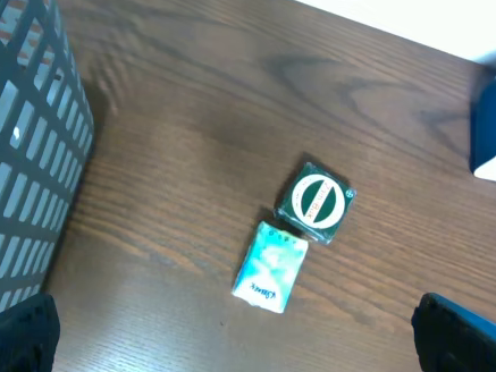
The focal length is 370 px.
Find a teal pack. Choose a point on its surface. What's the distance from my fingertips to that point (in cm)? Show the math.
Where the fingertips would meet: at (229, 315), depth ≈ 9.5 cm
Teal pack: at (277, 251), depth ≈ 35.5 cm
Ahead = object depth − fingertip depth = 35.5 − 9.5 = 26.0 cm
Right of the fingertips ≈ 4.3 cm
Down from the fingertips ≈ 3.0 cm
Distance = √(ahead² + right² + down²) = √(26.0² + 4.3² + 3.0²) = 26.5 cm
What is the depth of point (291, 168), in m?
0.411
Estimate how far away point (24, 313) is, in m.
0.085
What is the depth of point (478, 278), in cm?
40.5
